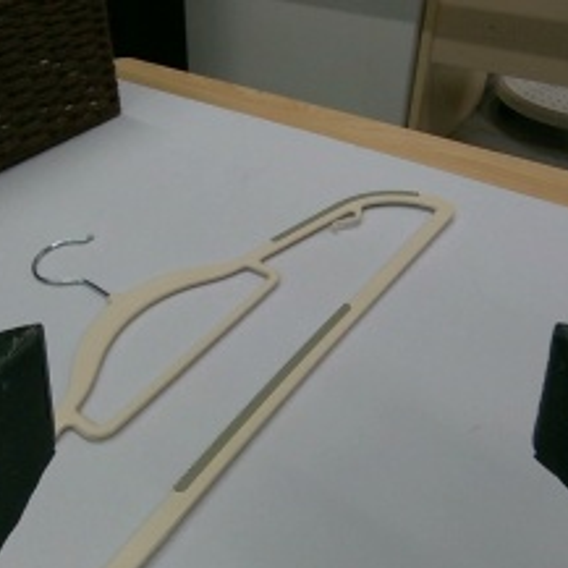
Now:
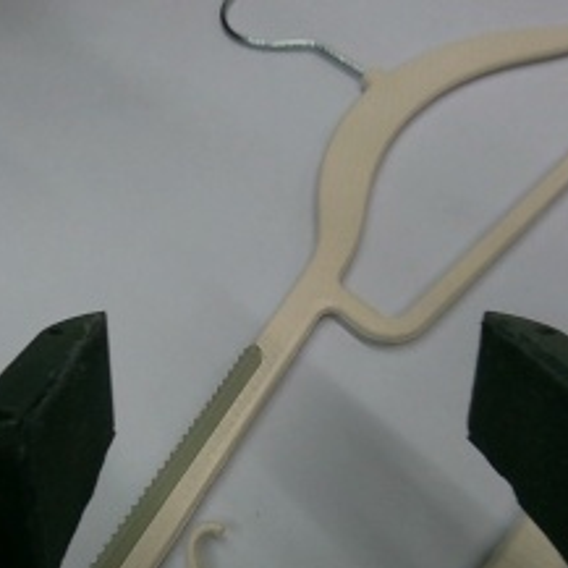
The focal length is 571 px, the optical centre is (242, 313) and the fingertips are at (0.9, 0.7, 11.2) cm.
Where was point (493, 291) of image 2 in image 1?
[161, 405]
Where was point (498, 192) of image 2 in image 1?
[173, 353]
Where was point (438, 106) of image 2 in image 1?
[148, 310]
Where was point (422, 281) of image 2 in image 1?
[124, 404]
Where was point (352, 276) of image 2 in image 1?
[85, 406]
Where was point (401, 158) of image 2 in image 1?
[125, 340]
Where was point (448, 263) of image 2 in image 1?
[140, 393]
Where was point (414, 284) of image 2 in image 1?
[120, 406]
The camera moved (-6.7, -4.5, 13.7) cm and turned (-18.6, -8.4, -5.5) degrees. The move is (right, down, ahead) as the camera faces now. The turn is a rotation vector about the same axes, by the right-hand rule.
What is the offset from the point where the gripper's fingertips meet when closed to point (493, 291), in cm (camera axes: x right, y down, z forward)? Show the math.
In image 1: (161, 405)
Lens distortion: small
Corrected for the turn = (161, 405) rotated by (18.6, 8.4, 5.5) degrees = (246, 214)
Disparity in x = 246 - 493 = -247 px
Pixels from centre = 246 - 242 = 4 px
Depth = (focal length * move right - pixels from centre * move ahead) / disparity = (571 * (-6.7) - 4 * 13.7) / (-247) = (-3825.7 - 54.8) / (-247) = -3880.5 / (-247) = 15.7 cm
Right of the camera = (x - centre x) * depth / focal length = (493 - 242) * 15.7 / 571 = 6.9 cm
Down from the camera = (y - centre y) * depth / focal length = (291 - 313) * 15.7 / 571 = -0.6 cm
From the fingertips = (right, down, depth) - fingertips = (6.9, -0.6, 15.7) - (0.9, 0.7, 11.2) = (6.0, -1.3, 4.5) cm
Would closing now pinch that exact spot? no
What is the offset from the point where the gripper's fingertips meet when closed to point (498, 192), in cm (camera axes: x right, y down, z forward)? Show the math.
In image 1: (173, 353)
Lens distortion: small
Corrected for the turn = (173, 353) rotated by (18.6, 8.4, 5.5) degrees = (262, 162)
Disparity in x = 262 - 498 = -236 px
Pixels from centre = 262 - 242 = 20 px
Depth = (focal length * move right - pixels from centre * move ahead) / disparity = (571 * (-6.7) - 20 * 13.7) / (-236) = (-3825.7 - 274) / (-236) = -4099.7 / (-236) = 17.4 cm
Right of the camera = (x - centre x) * depth / focal length = (498 - 242) * 17.4 / 571 = 7.8 cm
Down from the camera = (y - centre y) * depth / focal length = (192 - 313) * 17.4 / 571 = -3.7 cm
From the fingertips = (right, down, depth) - fingertips = (7.8, -3.7, 17.4) - (0.9, 0.7, 11.2) = (6.9, -4.4, 6.2) cm
Would closing now pinch that exact spot? no
